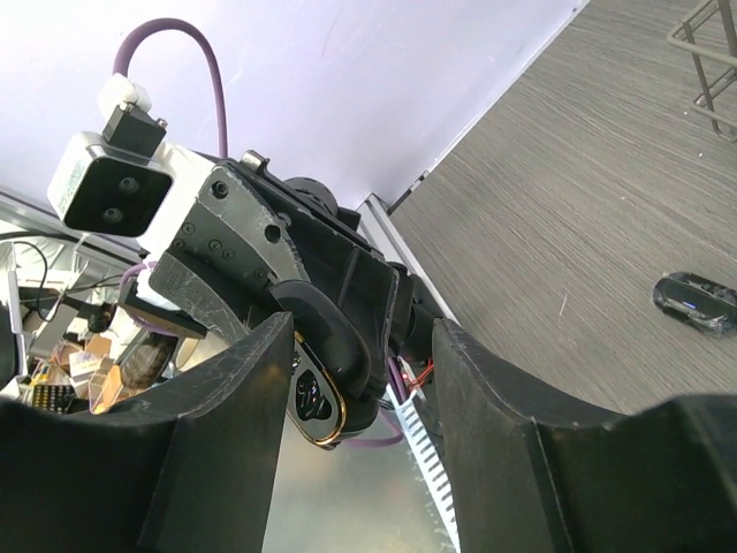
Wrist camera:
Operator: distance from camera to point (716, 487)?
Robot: 1.3in
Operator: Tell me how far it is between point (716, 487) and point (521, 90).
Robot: 26.5in
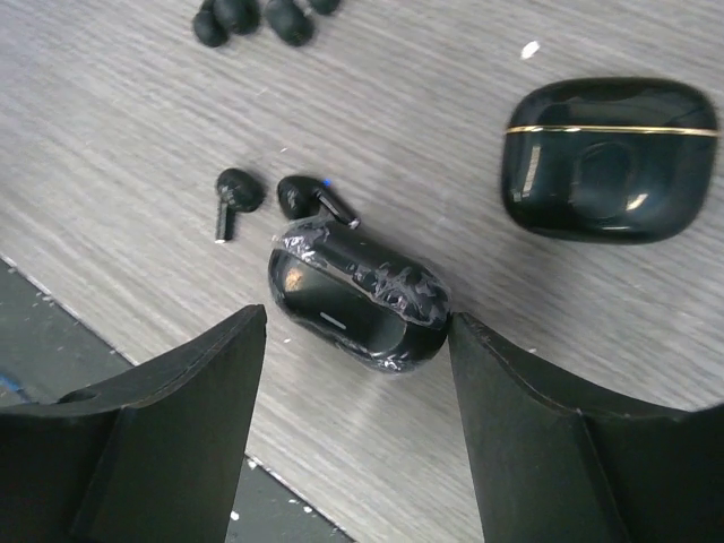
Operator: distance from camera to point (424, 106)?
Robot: 5.9in
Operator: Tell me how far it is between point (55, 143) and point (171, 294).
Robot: 3.8in
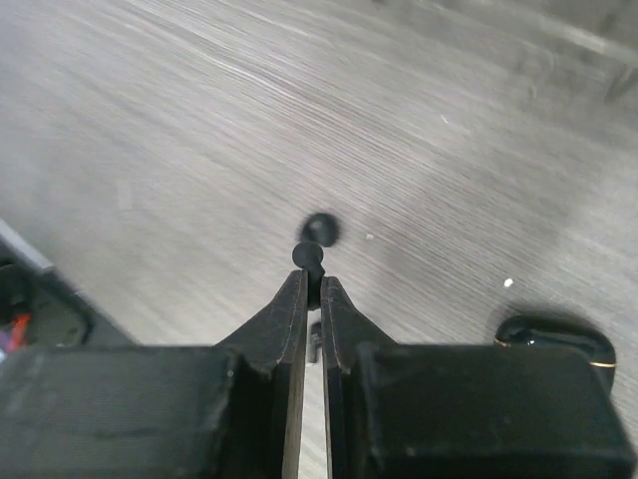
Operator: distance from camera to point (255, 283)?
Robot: 10.5in
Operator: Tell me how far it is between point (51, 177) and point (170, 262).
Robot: 5.8in
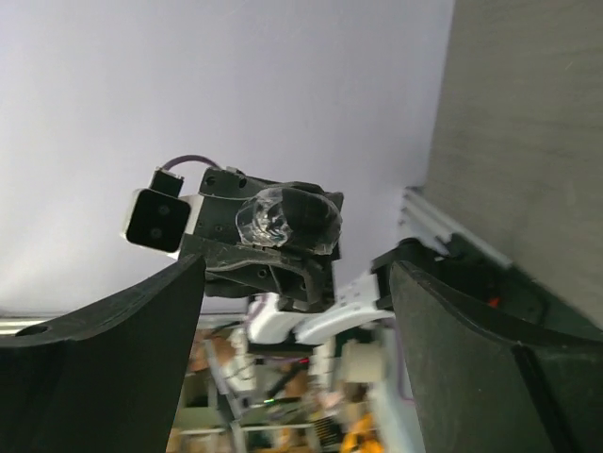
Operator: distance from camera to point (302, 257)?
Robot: 6.5in
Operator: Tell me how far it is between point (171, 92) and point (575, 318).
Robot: 25.3in
